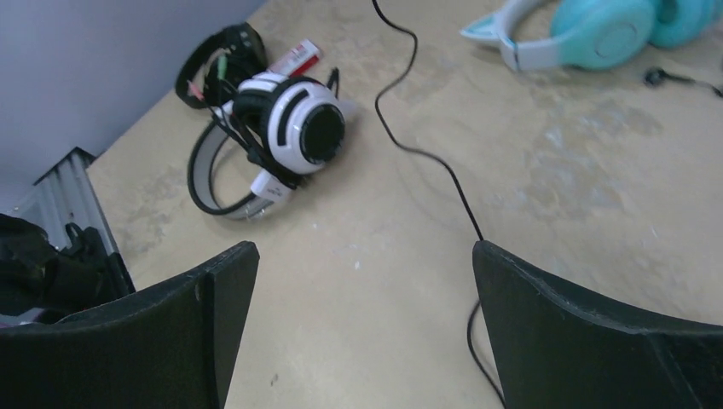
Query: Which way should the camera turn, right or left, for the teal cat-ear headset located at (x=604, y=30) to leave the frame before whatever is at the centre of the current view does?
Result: left
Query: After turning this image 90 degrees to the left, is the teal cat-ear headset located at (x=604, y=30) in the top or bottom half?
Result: top
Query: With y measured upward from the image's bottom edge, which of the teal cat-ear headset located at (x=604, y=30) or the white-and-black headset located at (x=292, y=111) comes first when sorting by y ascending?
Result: the white-and-black headset
